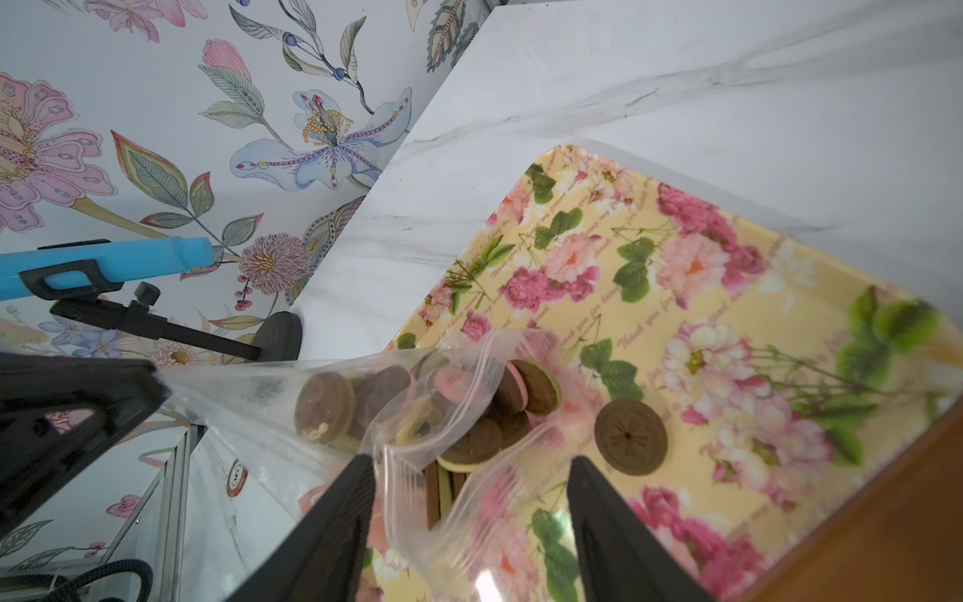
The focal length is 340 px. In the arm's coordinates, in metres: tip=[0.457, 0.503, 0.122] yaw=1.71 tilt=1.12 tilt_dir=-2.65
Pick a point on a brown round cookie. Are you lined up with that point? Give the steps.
Brown round cookie: at (630, 429)
Spot straight below the gripper: (588, 492)
Offset right in the picture ~ 0.027 m
Offset up in the picture ~ 0.022 m
Picture right, in the arm's axes = (cos(yaw), sin(yaw)) = (cos(1.71), sin(1.71)) = (-0.139, 0.990)
Picture up, in the arm's axes = (-sin(yaw), cos(yaw)) = (-0.990, -0.139)
Move = offset right * picture right + offset up * picture up = 0.027 * (-0.139, 0.990) + 0.022 * (-0.990, -0.139) = (-0.026, 0.024) m
Goal = tip + move = (0.457, 0.503) + (-0.026, 0.024) = (0.431, 0.527) m
Length of the move = sqrt((-0.026)**2 + 0.024**2) = 0.035 m
Lined up (within 0.02 m)? 0.035 >= 0.02, so no
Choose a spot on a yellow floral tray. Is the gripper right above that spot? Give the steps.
Yellow floral tray: at (794, 368)
Spot straight below the gripper: (588, 492)
Offset right in the picture ~ 0.091 m
Offset up in the picture ~ 0.039 m
Picture right, in the arm's axes = (cos(yaw), sin(yaw)) = (cos(1.71), sin(1.71)) = (-0.139, 0.990)
Picture up, in the arm's axes = (-sin(yaw), cos(yaw)) = (-0.990, -0.139)
Move = offset right * picture right + offset up * picture up = 0.091 * (-0.139, 0.990) + 0.039 * (-0.990, -0.139) = (-0.051, 0.085) m
Goal = tip + move = (0.457, 0.503) + (-0.051, 0.085) = (0.406, 0.588) m
Length of the move = sqrt((-0.051)**2 + 0.085**2) = 0.099 m
Lined up (within 0.02 m)? 0.099 >= 0.02, so no
